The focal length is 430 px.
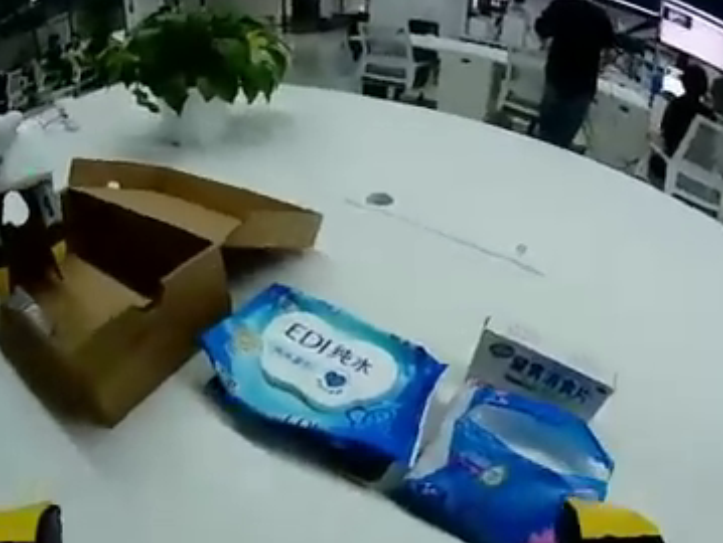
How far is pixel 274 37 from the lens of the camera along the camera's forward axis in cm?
76.3

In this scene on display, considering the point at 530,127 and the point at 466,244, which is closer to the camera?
the point at 466,244

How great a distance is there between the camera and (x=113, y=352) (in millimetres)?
265

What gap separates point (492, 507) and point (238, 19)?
2.782 feet

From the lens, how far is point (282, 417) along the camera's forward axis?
27.1 centimetres

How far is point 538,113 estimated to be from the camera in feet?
8.44

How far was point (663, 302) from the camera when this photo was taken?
1.541 feet

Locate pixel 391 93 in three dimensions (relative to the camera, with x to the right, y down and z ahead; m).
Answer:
(0.294, -1.557, 3.477)

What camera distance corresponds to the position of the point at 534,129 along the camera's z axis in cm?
271.1

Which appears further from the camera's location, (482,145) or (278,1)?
(278,1)

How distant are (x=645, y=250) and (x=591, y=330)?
286 millimetres

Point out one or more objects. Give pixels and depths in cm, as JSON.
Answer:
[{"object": "small white carton", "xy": [542, 367], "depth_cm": 29.7}, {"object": "potted plant", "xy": [192, 61], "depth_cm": 66.6}, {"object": "white round table", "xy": [568, 212], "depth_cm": 64.6}, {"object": "torn-open blue pack", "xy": [518, 473], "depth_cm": 21.9}, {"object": "blue wipes pack", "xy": [319, 367], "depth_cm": 30.5}]

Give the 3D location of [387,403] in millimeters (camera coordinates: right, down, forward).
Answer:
(19, 91, 286)

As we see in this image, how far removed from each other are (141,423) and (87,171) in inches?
14.52

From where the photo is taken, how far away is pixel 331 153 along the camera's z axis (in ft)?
2.48

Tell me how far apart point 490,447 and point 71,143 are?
45.18 inches

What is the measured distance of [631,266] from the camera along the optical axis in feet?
1.75

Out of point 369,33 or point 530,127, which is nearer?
point 530,127
